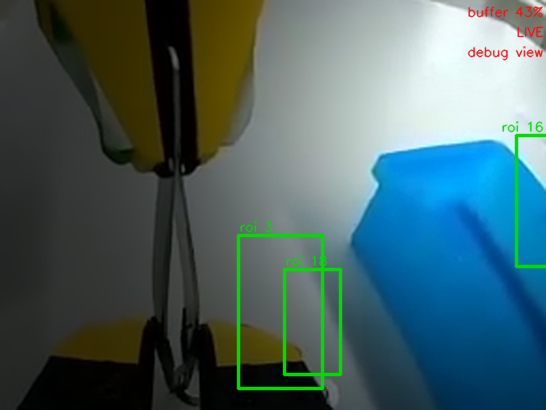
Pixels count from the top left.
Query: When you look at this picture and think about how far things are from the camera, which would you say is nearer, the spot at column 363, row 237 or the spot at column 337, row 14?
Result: spot at column 363, row 237
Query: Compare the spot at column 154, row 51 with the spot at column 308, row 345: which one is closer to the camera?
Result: spot at column 154, row 51
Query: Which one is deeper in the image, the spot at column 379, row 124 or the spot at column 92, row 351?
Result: spot at column 379, row 124
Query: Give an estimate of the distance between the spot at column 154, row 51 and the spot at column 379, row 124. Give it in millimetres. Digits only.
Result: 270
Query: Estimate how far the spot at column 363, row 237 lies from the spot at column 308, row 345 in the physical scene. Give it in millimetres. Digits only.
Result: 62
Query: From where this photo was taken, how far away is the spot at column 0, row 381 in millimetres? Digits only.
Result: 112
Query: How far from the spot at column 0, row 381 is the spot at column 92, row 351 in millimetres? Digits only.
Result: 72
